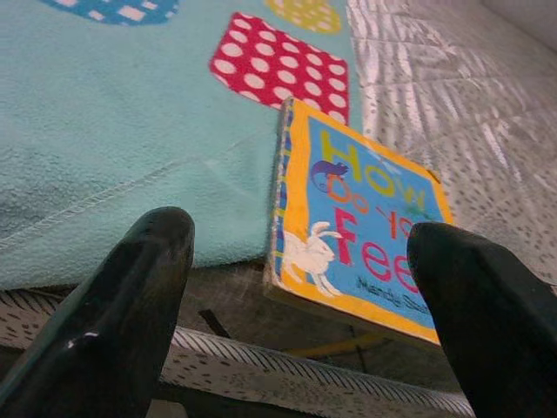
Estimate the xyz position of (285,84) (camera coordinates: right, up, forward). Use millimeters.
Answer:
(3, 109, 308)

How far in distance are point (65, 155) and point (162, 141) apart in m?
0.050

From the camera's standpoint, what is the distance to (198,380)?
0.231 meters

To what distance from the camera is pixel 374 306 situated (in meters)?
0.193

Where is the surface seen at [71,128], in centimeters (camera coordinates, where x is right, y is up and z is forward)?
(-10.8, 4.2, 18.2)

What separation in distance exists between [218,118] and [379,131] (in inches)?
6.54

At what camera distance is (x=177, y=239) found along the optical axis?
0.274 ft

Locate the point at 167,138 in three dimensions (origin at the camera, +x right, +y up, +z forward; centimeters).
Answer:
(-6.6, 4.1, 20.7)

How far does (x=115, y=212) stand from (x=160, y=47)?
0.518 feet

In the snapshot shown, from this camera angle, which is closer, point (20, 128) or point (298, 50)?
point (20, 128)

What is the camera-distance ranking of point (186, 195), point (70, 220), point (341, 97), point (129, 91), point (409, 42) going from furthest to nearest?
point (409, 42), point (341, 97), point (129, 91), point (186, 195), point (70, 220)

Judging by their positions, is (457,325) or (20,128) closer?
(457,325)

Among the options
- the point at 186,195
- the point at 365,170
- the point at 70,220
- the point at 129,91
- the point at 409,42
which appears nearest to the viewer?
the point at 70,220

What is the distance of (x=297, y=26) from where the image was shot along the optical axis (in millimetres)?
386

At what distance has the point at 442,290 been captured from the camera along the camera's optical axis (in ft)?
0.276

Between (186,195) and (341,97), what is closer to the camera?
(186,195)

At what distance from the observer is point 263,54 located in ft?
1.051

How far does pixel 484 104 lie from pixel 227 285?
50.7cm

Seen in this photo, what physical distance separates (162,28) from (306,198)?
0.598 ft

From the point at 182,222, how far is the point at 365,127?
0.273m

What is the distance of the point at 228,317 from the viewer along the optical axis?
0.197 m

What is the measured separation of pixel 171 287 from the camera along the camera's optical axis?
7.9 centimetres

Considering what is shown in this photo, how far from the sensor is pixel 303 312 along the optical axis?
19.9cm
